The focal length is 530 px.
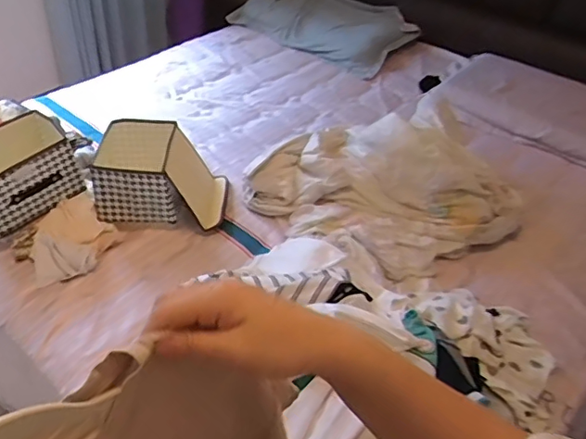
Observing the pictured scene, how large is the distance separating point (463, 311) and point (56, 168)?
100.5cm

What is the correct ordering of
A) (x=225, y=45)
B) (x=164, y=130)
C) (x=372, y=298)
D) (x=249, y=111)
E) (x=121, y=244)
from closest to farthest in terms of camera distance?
1. (x=372, y=298)
2. (x=121, y=244)
3. (x=164, y=130)
4. (x=249, y=111)
5. (x=225, y=45)

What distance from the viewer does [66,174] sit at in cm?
128.2

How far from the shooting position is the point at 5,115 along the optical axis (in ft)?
4.920

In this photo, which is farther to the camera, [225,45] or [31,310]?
[225,45]

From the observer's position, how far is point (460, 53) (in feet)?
7.768

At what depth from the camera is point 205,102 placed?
75.23 inches

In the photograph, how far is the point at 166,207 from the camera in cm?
131.7

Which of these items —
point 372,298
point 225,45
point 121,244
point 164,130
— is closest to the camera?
point 372,298

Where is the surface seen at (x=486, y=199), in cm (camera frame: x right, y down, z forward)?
(51.2, -5.3, 146.0)

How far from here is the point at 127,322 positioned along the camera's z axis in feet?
3.915

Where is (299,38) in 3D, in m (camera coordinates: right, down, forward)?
(0.030, -0.817, 2.413)

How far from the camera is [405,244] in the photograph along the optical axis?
1361mm

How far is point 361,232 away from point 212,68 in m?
1.130

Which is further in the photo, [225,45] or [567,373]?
[225,45]

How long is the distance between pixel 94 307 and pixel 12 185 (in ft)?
1.136

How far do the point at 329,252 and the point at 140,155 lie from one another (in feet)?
1.977

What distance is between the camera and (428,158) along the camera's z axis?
142.1cm

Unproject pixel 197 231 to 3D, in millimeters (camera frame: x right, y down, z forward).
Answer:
(-246, 30, 1365)

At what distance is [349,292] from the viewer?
108.7cm

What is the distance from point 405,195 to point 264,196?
0.380 m

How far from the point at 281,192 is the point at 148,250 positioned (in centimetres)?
37.6

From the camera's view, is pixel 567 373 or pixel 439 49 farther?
pixel 439 49
